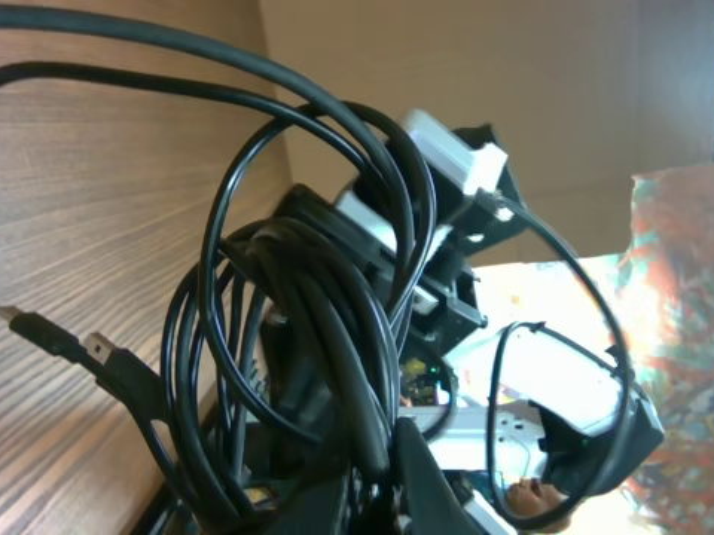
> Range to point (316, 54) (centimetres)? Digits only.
87.9
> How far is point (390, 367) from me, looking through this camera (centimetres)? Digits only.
9.4
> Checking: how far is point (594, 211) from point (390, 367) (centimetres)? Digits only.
95.6
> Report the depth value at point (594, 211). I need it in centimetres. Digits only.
92.3
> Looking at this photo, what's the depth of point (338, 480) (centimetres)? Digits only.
6.8
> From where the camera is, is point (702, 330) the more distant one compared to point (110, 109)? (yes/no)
yes
